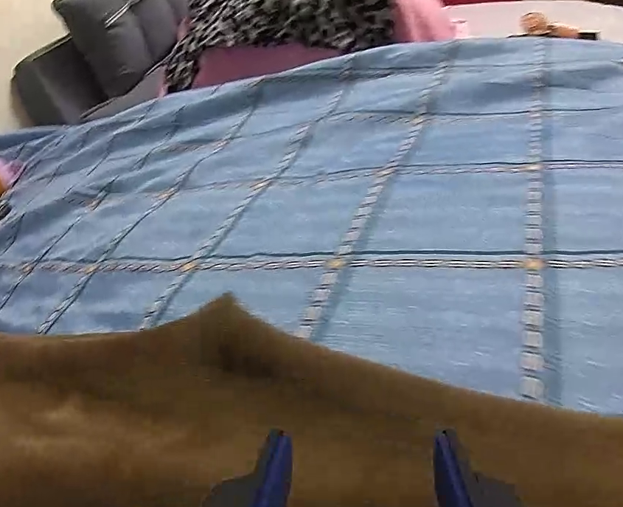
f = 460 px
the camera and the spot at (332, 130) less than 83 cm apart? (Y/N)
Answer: Y
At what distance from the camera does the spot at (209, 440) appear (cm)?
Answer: 19.1
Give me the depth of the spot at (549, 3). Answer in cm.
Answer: 196.0
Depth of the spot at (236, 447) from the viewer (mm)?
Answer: 182
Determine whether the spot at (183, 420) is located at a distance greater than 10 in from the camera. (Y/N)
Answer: N
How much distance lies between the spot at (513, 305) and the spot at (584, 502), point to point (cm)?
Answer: 14.2
